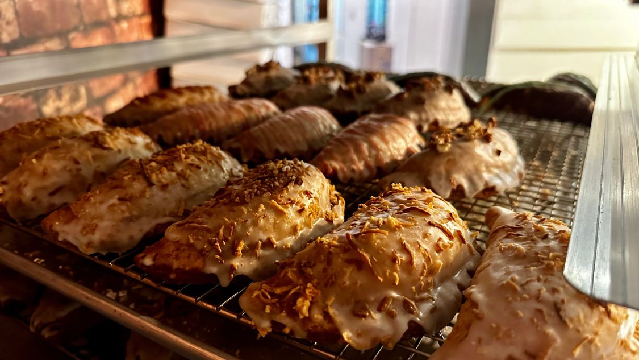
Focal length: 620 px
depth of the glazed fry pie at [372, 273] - 0.350 m
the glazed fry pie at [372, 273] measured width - 0.075 m
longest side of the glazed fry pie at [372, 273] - 0.135 m
